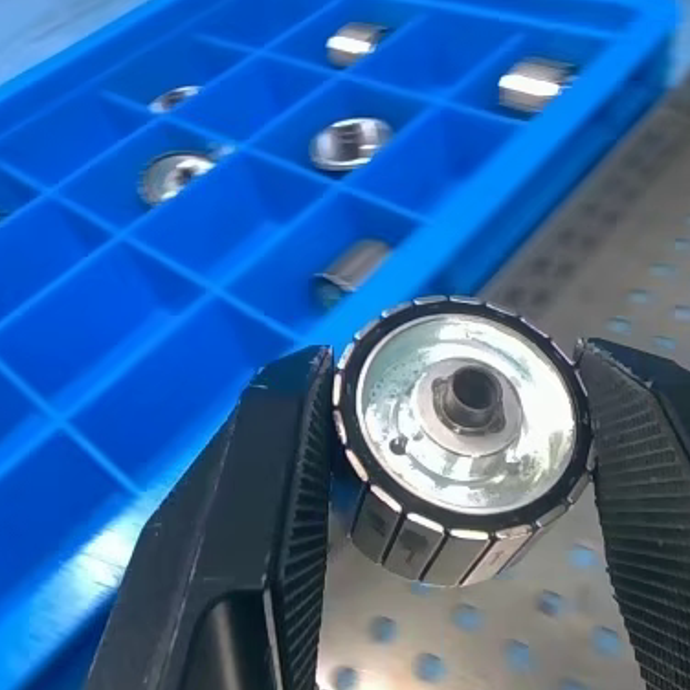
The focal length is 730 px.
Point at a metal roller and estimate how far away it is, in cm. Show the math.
Location: (461, 415)
Edge pixels: (444, 300), (484, 579)
Apparent size = √((484 − 444)² + (579 − 300)²) = 282 px
Real size ≈ 3.7 cm
Distance from the camera = focal length × real size / apparent size = 730 × 3.7 / 282 = 9.6 cm
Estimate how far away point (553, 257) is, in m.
0.243
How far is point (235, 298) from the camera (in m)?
0.230
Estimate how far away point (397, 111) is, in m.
0.304
